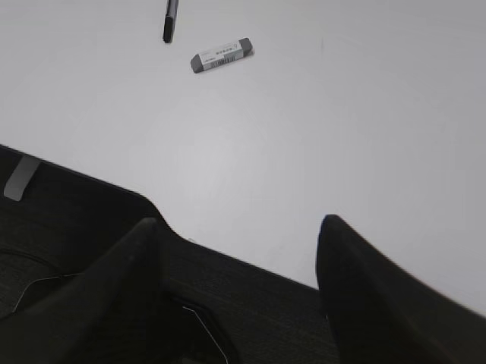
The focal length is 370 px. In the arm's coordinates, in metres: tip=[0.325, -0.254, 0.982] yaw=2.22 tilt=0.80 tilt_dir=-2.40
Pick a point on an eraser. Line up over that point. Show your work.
Eraser: pixel (208, 60)
Going straight down, the gripper lands at: (267, 305)
Offset right in the image ≈ -0.045 m
Offset up in the image ≈ 0.217 m
Image right, in the arm's axes = (cos(yaw), sin(yaw)) = (cos(2.22), sin(2.22)) = (-0.605, 0.797)
Image up, in the arm's axes = (-sin(yaw), cos(yaw)) = (-0.797, -0.605)
Move = offset right × image right + offset up × image up = -0.045 × (-0.605, 0.797) + 0.217 × (-0.797, -0.605) = (-0.146, -0.167) m
New position = tip + move = (0.325, -0.254) + (-0.146, -0.167) = (0.179, -0.421) m
Length of the move = √((-0.146)² + (-0.167)²) = 0.222 m
Lined up to begin with (within 0.02 m)? 0.222 ≥ 0.02, so no
